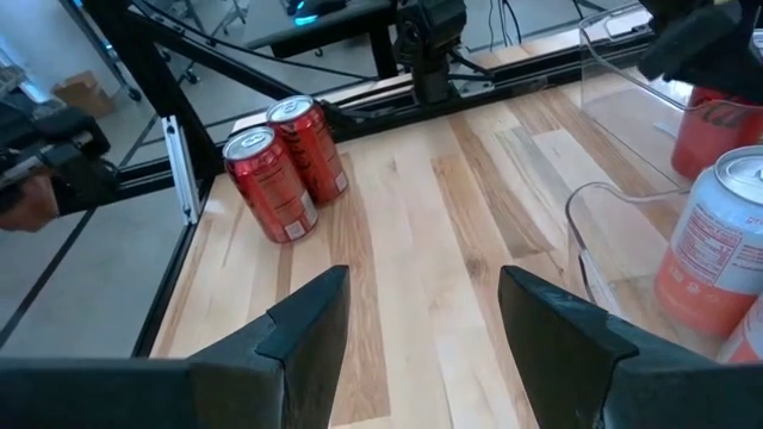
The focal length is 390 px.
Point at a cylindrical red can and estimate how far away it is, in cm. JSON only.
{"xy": [258, 162], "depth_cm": 37.3}
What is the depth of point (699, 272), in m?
0.241
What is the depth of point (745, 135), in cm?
30.8
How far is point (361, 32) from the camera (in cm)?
92.0
